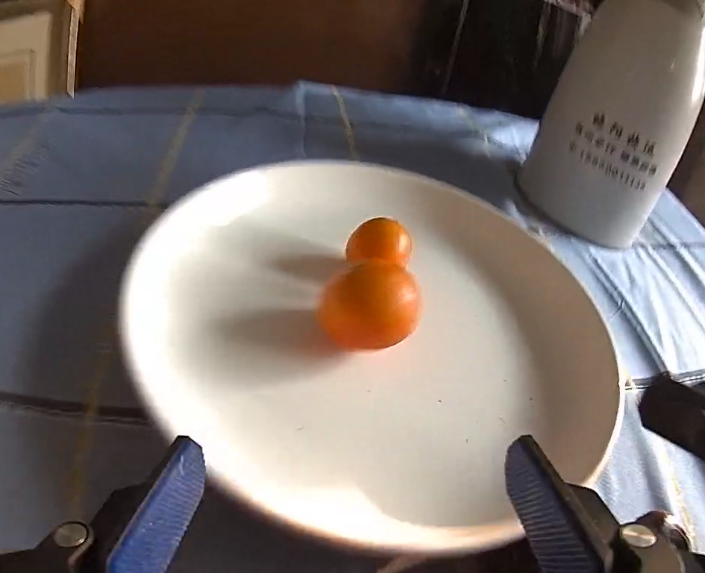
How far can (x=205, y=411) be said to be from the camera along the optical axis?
176mm

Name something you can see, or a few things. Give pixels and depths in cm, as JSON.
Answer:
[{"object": "white plate", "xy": [435, 445], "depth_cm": 19.6}, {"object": "white jug", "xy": [621, 146], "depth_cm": 32.9}]

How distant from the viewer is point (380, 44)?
989mm

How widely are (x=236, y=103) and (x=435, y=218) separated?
0.870 ft

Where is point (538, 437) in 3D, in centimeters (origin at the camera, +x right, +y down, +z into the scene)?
(9.2, 7.3, 20.5)

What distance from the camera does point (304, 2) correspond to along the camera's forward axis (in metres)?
0.90

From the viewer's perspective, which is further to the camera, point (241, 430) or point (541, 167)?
point (541, 167)

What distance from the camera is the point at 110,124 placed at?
0.38m

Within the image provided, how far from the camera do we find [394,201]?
31.7 centimetres

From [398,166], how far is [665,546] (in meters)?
0.38

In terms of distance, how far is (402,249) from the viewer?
0.815ft

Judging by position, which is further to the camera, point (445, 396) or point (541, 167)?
point (541, 167)

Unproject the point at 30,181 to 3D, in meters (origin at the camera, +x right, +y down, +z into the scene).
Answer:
(-0.258, -0.090, 0.297)

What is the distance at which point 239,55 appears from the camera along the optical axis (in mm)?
941

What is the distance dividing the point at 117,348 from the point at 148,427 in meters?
0.05

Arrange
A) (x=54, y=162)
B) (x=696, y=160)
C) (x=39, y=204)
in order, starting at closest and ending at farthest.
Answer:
(x=39, y=204) → (x=54, y=162) → (x=696, y=160)

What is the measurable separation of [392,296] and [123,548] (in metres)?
0.15

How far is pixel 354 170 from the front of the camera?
1.034 feet
